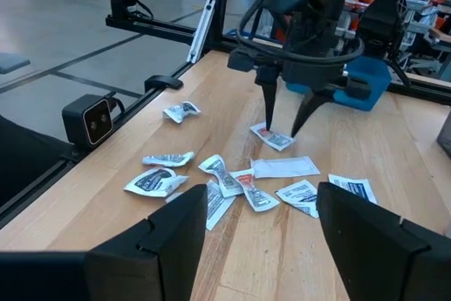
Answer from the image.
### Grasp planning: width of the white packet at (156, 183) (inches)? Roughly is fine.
~2 inches.

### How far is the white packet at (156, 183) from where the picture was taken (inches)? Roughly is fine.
~11 inches.

